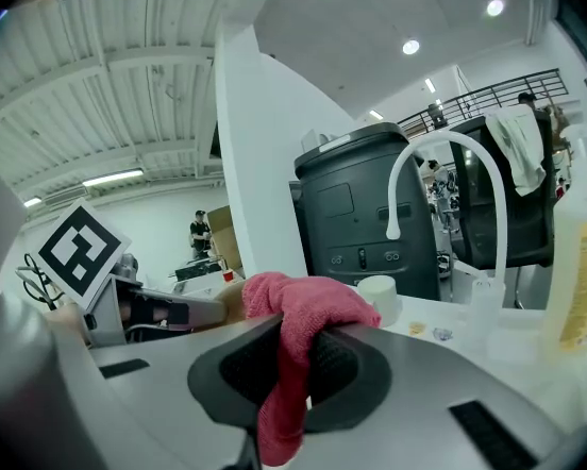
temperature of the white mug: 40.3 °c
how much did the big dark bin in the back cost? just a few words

can't tell from a photo

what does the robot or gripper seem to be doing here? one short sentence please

it seems to be holding and moving a reddish-pink cloth, maybe to wipe or tidy something.

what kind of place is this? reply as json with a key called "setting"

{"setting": "indoor workshop or lab-like space"}

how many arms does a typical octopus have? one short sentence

a typical octopus has eight arms.

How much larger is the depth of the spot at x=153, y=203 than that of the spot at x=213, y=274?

1.73 metres

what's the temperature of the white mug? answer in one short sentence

the white mug is at 40.3 °c.

